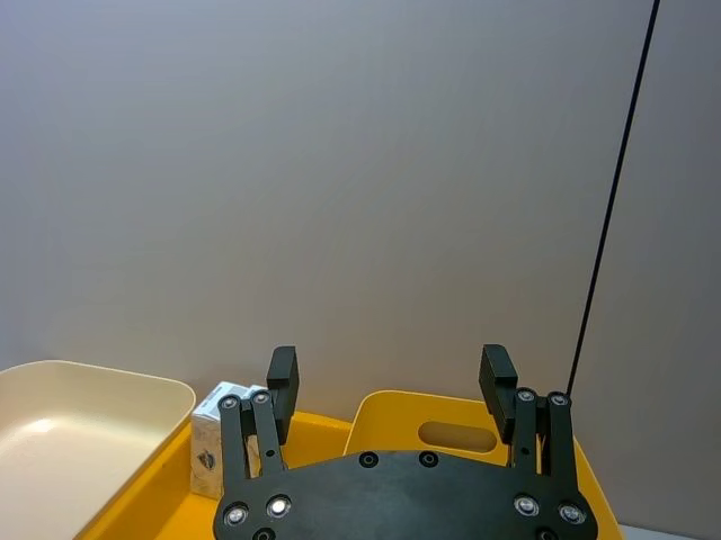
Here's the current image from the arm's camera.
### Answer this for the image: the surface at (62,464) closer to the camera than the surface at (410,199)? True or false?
False

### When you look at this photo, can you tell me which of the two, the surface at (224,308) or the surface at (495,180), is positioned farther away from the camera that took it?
The surface at (224,308)

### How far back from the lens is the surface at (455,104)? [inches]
14.7 inches

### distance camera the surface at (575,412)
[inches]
17.1 inches

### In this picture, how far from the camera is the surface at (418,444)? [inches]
18.3 inches

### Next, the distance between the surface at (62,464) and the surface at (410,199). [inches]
18.5 inches

